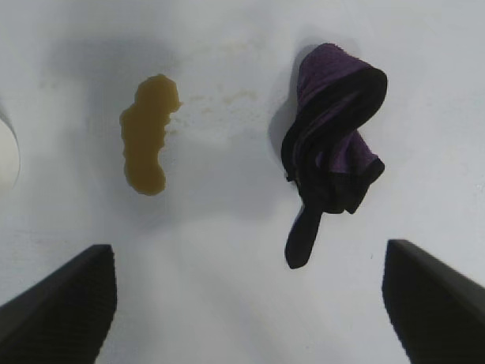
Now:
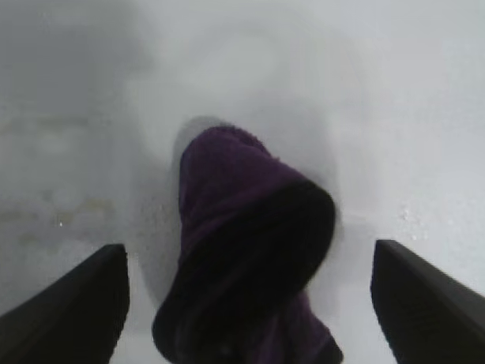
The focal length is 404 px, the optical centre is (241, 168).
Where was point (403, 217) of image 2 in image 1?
[428, 106]
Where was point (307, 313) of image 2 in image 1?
[366, 146]
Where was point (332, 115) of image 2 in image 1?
[390, 45]
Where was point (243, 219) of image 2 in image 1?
[337, 84]
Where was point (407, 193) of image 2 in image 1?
[432, 92]
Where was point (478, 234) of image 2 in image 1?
[474, 118]
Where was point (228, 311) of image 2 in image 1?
[325, 131]
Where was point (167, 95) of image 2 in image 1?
[293, 31]
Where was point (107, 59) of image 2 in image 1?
[261, 10]
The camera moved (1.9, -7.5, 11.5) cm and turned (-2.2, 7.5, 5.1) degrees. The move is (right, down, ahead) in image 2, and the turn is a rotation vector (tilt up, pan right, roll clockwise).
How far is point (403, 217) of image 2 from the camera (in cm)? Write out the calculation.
In image 1: (428, 106)
Lens distortion: small
Corrected for the turn = (428, 106) rotated by (2.2, -7.5, -5.1) degrees = (362, 80)
Shift in y = 80 − 217 = -137 px
Pixels from centre = 80 − 168 = -88 px
Depth = (focal length × move down − pixels from centre × move ahead) ÷ shift = (404 × (-7.5) − (-88) × 11.5) ÷ (-137) = (-3030 − (-1012)) ÷ (-137) = -2018 ÷ (-137) = 14.7 cm
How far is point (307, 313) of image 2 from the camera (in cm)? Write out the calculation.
In image 1: (366, 146)
Lens distortion: small
Corrected for the turn = (366, 146) rotated by (2.2, -7.5, -5.1) degrees = (307, 123)
Shift in y = 123 − 313 = -190 px
Pixels from centre = 123 − 168 = -45 px
Depth = (focal length × move down − pixels from centre × move ahead) ÷ shift = (404 × (-7.5) − (-45) × 11.5) ÷ (-190) = (-3030 − (-517.5)) ÷ (-190) = -2512.5 ÷ (-190) = 13.2 cm
